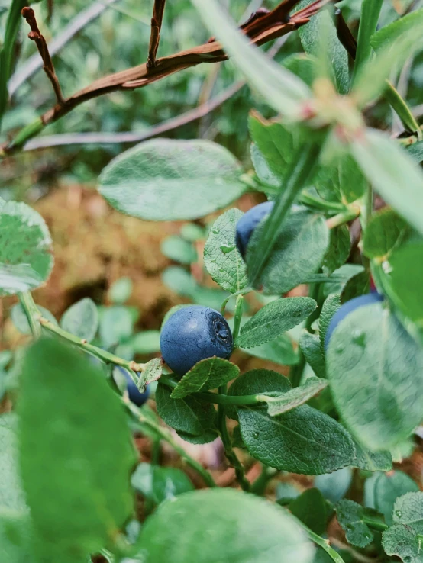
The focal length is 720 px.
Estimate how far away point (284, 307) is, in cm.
8.1
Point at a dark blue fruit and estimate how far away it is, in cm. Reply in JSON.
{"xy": [194, 337], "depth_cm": 8.4}
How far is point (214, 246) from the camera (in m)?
0.088
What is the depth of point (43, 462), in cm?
5.1
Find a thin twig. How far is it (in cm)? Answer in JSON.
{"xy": [43, 52], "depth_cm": 10.3}
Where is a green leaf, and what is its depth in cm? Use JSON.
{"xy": [72, 452], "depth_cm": 5.1}
